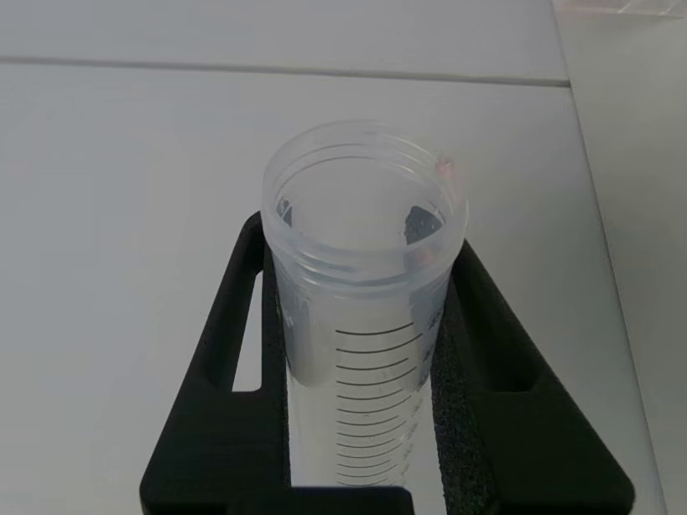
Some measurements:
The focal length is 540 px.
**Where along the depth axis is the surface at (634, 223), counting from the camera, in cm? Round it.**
Approximately 36 cm.

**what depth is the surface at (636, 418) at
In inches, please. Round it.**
Approximately 13 in.

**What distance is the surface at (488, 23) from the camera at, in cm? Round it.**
Approximately 41 cm.

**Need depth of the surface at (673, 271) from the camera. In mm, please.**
Approximately 333 mm.

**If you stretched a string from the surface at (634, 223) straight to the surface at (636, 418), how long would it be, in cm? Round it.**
Approximately 12 cm.

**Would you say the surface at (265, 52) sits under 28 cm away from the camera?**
No.

